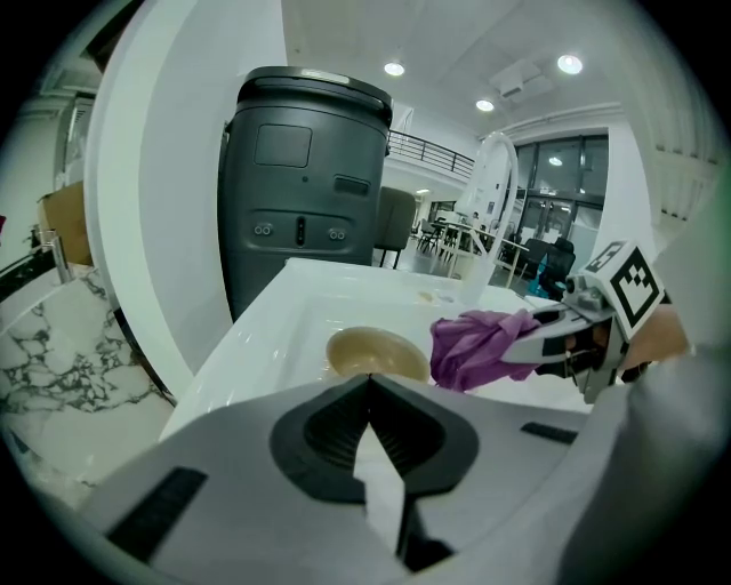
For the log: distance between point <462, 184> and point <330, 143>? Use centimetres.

It's about 609.0cm.

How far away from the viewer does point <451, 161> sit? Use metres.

Point <451, 161> sits about 4.319m away.

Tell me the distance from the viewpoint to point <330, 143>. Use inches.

Estimated at 15.8in.

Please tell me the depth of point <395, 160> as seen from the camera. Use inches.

Looks like 159.5in.

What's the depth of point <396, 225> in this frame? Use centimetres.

Close to 112.0cm.

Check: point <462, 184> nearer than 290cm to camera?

no

